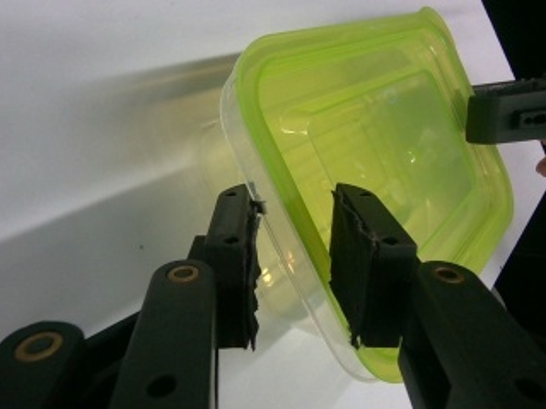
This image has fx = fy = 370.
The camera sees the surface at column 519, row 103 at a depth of 7 inches.
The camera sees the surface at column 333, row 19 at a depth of 9 inches.
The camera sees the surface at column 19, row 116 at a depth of 4 inches.
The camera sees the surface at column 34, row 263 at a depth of 4 inches.
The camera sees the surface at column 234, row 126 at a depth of 4 inches.
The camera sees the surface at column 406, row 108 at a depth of 7 inches.
